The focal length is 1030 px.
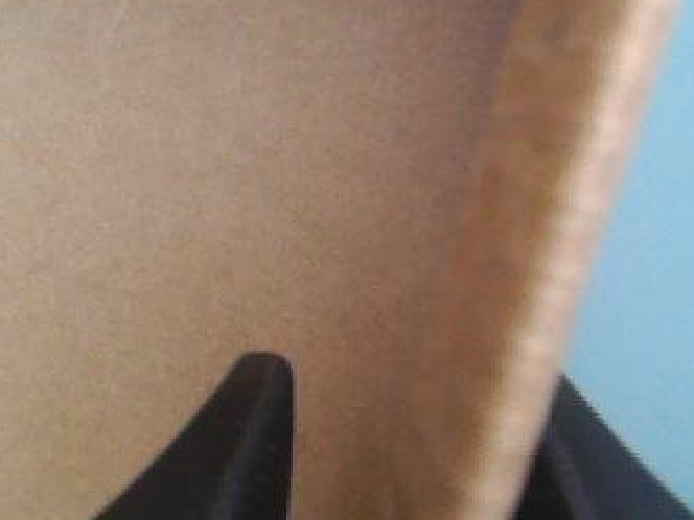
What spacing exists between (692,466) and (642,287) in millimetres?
41

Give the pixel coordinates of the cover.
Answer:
[552,170]

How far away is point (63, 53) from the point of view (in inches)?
6.65

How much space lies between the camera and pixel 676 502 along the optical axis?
0.09 m

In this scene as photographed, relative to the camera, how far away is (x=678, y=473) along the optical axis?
23.4 centimetres

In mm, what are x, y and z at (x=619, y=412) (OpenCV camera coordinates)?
(61, 34, 234)

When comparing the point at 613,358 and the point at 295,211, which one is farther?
the point at 613,358

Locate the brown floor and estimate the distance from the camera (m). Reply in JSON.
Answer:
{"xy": [36, 82], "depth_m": 0.169}

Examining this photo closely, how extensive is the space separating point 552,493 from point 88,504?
0.10m

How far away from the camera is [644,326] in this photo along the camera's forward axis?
0.769 ft

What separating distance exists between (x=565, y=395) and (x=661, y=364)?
135mm

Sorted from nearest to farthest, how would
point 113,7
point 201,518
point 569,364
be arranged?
point 201,518 → point 113,7 → point 569,364

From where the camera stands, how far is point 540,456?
0.321ft

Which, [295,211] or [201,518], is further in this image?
[295,211]

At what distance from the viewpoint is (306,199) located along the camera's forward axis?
0.17 meters

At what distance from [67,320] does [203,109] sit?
0.04 m

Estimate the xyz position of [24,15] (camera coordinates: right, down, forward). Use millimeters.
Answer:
(-53, -40, 169)

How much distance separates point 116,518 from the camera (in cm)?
8.6

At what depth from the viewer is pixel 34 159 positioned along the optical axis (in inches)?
6.71
